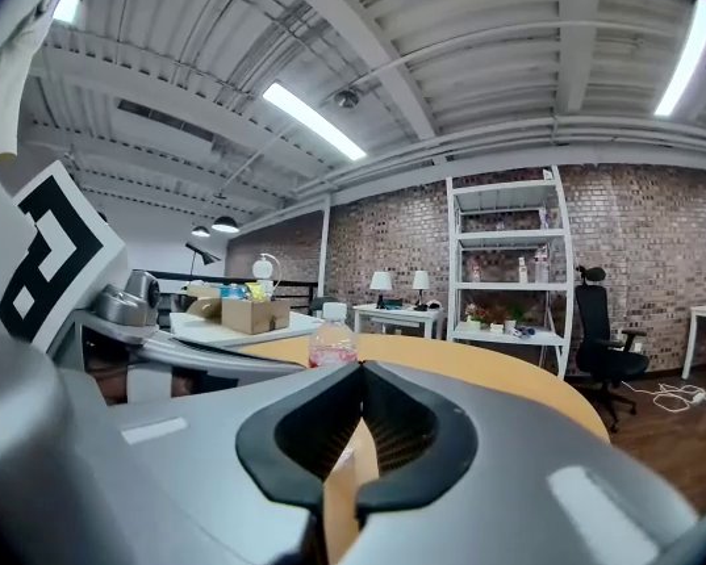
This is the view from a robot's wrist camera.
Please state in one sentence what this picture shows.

The picture shows a wide-angle view from a gripper with black fingers, facing a bottle at a round wooden table in a room with a brick wall and white shelves.

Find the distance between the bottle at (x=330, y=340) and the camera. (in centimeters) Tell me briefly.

Its depth is about 23 cm.

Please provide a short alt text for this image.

A gripper with black fingers points towards a clear bottle with a white cap in a brick-walled room.

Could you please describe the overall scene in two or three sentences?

A grey device with black gripper fingers fills the foreground, with a bottle and a rounded wooden tabletop just beyond it. Behind them are a cardboard box on a white table, two lamps on a white desk, a white shelving unit and a black office chair. The room has a brick wall, a wooden floor and a white ceiling with exposed beams and bright strip lights.

